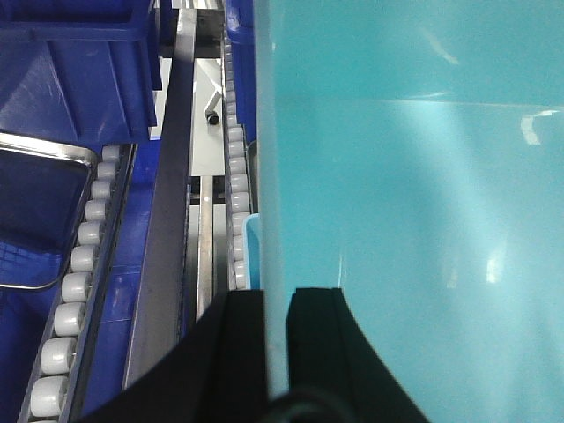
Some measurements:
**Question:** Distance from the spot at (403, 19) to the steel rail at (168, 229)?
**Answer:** 321 millimetres

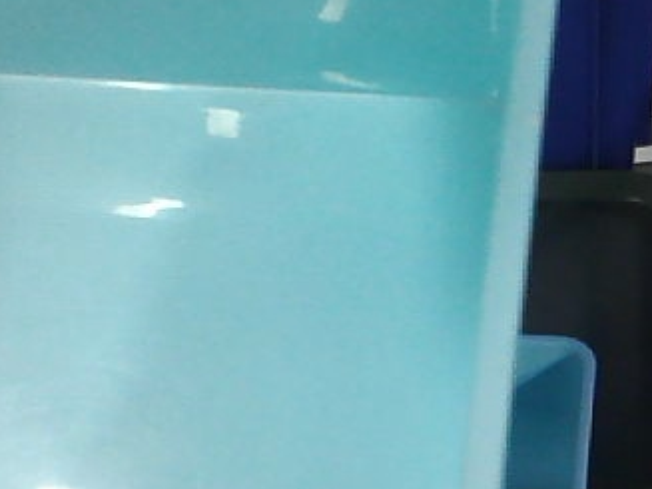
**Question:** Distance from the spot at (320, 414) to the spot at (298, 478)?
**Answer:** 14 millimetres

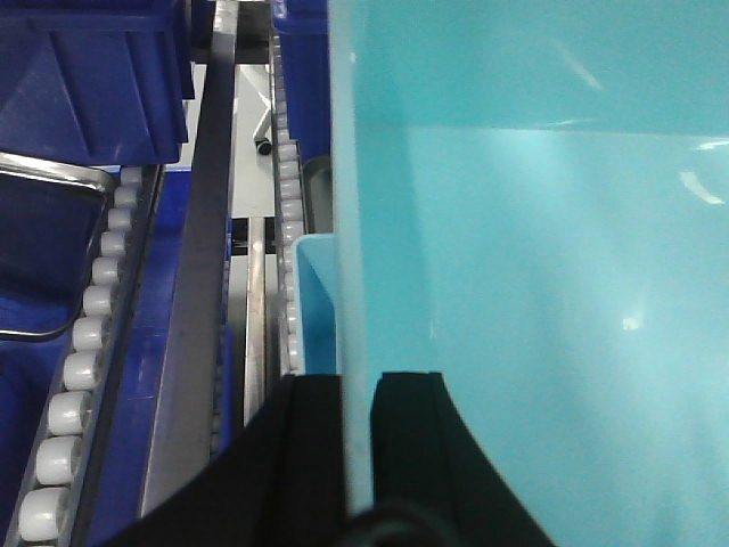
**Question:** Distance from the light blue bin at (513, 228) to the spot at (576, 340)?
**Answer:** 47 millimetres

